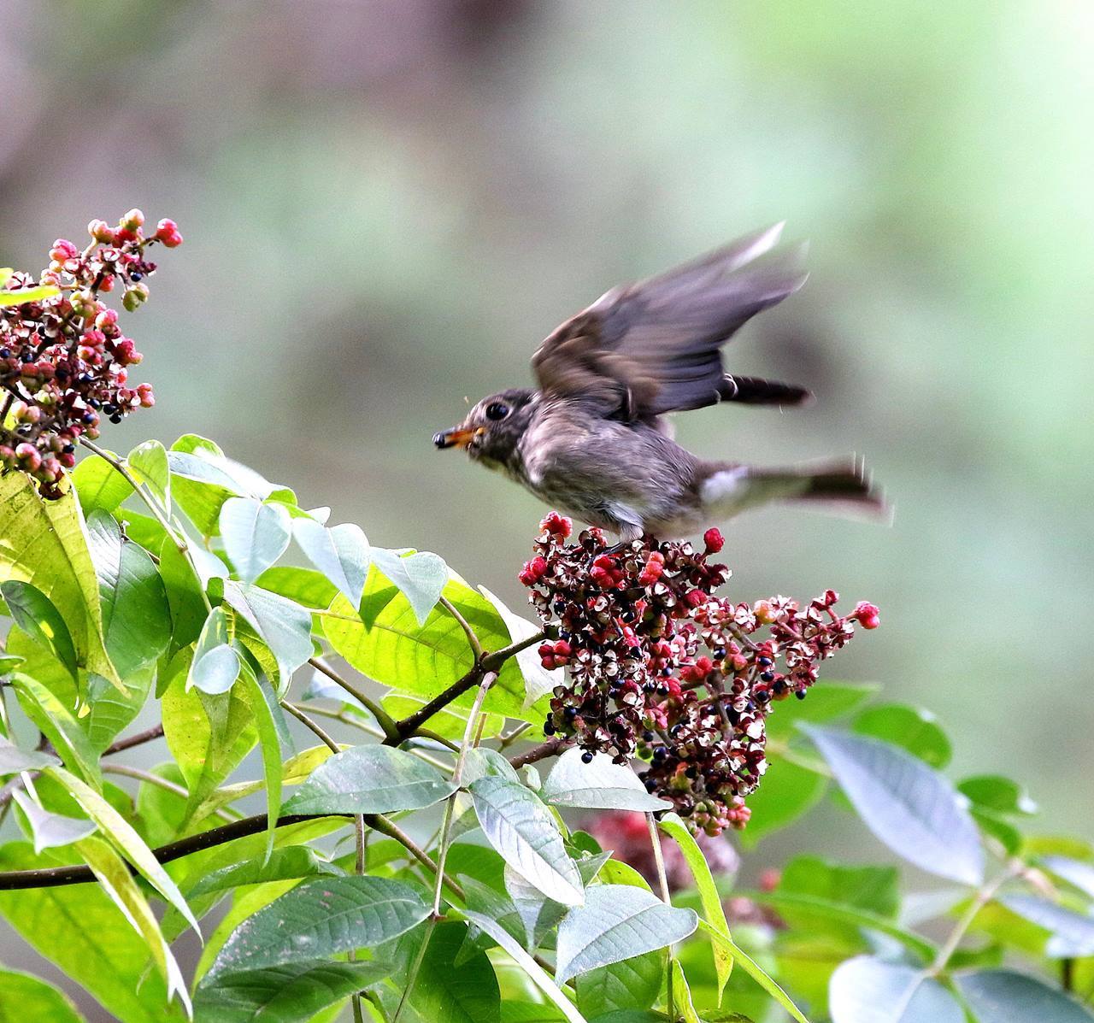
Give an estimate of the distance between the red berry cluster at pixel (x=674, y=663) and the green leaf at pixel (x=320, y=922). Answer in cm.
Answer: 13.6
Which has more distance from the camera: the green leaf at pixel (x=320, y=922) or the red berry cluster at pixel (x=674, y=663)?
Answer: red berry cluster
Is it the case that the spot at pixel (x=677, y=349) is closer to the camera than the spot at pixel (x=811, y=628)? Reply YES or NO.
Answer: NO
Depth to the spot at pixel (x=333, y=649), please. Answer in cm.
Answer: 56.7
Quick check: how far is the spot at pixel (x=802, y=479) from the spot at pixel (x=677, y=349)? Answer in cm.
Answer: 6.4
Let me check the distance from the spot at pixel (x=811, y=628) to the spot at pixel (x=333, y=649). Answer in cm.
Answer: 14.4
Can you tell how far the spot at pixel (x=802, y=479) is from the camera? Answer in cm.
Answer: 66.1
